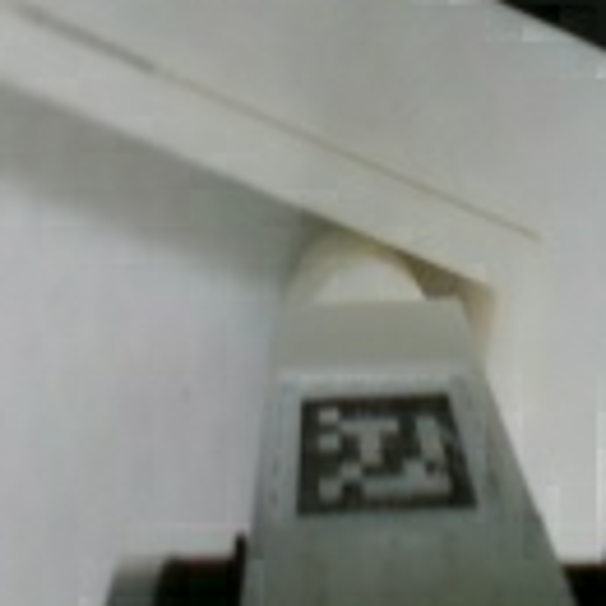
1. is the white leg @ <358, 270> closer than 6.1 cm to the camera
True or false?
False
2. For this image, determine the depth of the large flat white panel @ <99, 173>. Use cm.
Around 15.0 cm
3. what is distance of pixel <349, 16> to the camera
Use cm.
Around 12.3 cm
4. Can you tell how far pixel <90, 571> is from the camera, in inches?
Around 6.3 in
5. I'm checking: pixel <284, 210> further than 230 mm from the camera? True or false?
False
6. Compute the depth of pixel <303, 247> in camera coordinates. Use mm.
Around 153 mm
